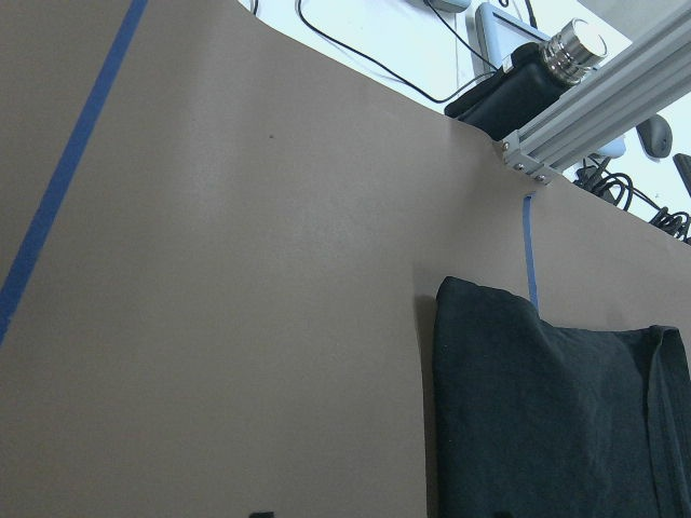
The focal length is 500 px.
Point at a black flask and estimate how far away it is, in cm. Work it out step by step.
Location: (538, 70)
Edges: (509, 57), (547, 106)
Span in the image = sqrt((547 - 509)^2 + (106 - 57)^2) = 62 px
True span ≈ 6.2 cm
Distance from the camera = focal length * true span / span in the image = 500 * 6.2 / 62 = 50.0 cm
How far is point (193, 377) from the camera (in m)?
0.297
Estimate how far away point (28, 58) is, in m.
0.321
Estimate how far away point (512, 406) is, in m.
0.409
